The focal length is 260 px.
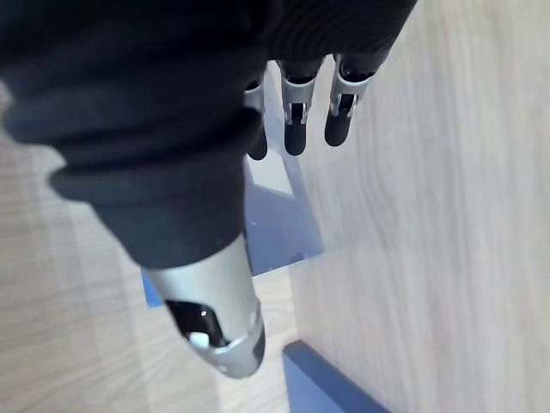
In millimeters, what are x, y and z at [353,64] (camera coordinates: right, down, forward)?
(35, -61, 104)

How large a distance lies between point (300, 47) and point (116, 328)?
0.36m

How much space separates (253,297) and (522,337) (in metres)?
0.17

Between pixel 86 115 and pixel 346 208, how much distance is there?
24.2cm

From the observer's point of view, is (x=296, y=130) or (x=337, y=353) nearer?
(x=296, y=130)

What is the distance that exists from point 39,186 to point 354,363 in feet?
1.33

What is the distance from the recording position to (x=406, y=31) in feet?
0.56

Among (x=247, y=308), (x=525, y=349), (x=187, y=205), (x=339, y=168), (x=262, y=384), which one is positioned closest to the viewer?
(x=187, y=205)

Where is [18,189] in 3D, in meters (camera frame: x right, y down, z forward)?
(-0.266, -0.030, 0.276)

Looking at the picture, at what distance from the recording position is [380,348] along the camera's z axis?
0.26 metres

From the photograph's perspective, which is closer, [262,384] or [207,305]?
[207,305]

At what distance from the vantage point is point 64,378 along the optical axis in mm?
291

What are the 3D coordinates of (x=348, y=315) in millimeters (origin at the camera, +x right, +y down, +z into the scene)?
(92, 111, 294)

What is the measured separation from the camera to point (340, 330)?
314 millimetres

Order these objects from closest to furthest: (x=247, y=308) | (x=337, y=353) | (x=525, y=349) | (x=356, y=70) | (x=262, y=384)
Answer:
(x=247, y=308) < (x=356, y=70) < (x=525, y=349) < (x=337, y=353) < (x=262, y=384)

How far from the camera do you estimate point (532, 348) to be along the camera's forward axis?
0.14m

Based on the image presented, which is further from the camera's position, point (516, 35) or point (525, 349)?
point (525, 349)

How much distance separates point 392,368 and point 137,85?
29.6cm

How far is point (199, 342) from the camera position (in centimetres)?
7.4

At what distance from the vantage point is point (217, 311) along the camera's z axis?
71 millimetres

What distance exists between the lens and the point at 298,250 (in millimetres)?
352

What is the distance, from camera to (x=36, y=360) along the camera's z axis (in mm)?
280
